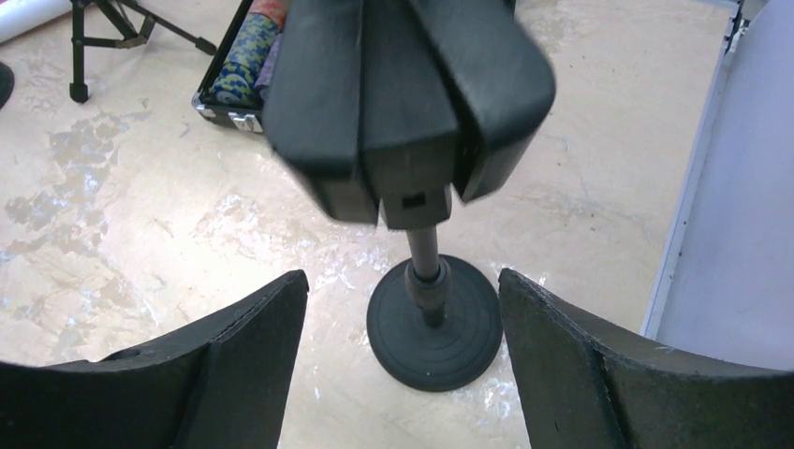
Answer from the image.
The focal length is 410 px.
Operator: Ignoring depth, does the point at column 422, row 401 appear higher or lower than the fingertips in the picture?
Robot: lower
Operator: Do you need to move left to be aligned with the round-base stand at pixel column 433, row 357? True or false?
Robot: false
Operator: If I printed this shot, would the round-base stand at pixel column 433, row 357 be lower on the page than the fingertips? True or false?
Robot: true
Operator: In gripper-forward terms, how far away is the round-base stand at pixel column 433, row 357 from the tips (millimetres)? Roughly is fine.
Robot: 59
